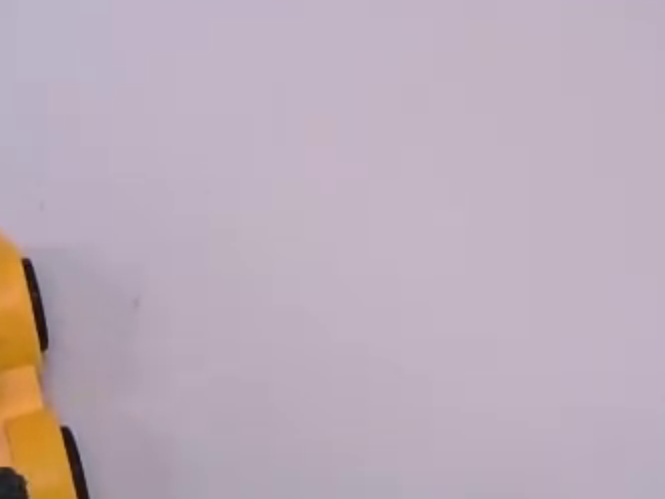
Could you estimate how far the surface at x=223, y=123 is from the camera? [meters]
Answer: 0.281 meters
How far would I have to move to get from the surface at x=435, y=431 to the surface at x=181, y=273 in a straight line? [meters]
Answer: 0.098 meters
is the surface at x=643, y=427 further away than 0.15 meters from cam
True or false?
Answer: True
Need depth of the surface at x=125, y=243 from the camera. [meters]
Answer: 0.254 meters
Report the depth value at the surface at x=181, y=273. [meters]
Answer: 0.256 meters
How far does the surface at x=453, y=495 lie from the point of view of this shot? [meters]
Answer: 0.255 meters
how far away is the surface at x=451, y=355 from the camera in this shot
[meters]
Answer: 0.274 meters
